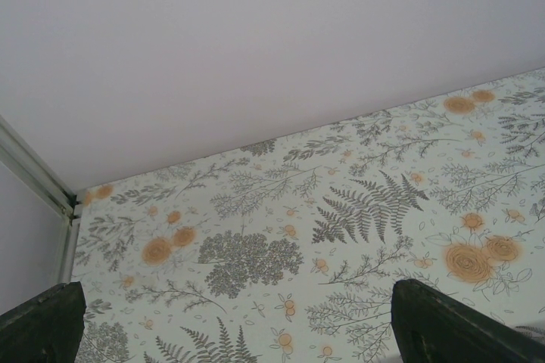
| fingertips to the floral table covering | 12.8 inches |
